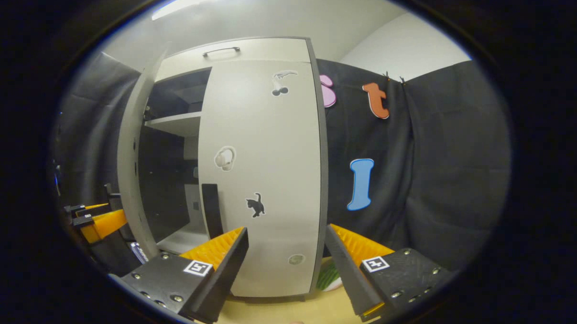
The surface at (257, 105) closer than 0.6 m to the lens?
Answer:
Yes
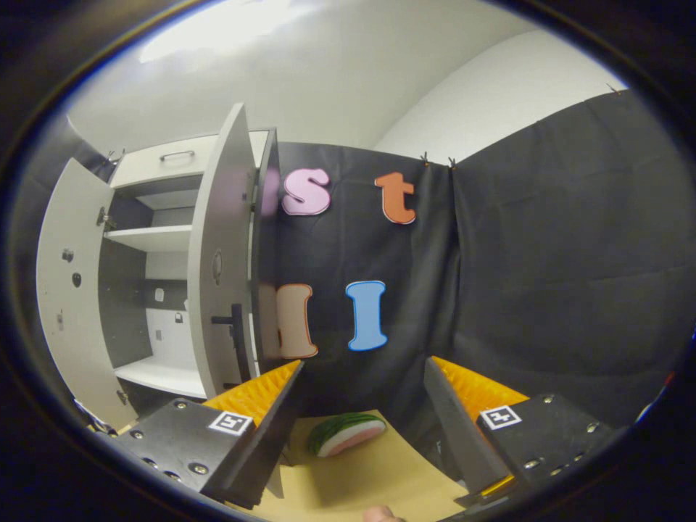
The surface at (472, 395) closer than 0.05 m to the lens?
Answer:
No
